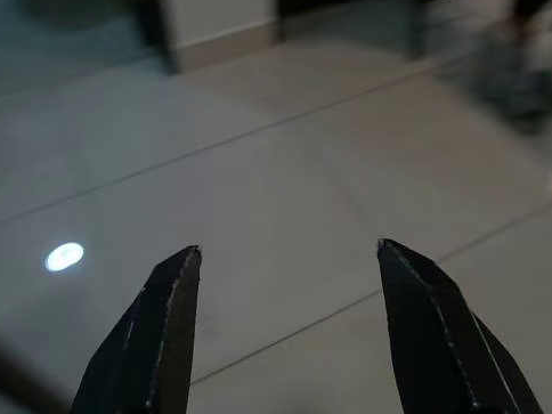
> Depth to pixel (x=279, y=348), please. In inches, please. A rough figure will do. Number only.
33
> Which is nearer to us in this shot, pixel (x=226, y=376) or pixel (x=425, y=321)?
pixel (x=425, y=321)
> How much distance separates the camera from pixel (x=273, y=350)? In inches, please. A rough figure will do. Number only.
32
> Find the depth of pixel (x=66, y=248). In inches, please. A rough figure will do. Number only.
36
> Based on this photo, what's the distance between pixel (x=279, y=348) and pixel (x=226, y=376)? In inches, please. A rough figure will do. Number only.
4
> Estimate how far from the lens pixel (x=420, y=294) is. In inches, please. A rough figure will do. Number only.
3
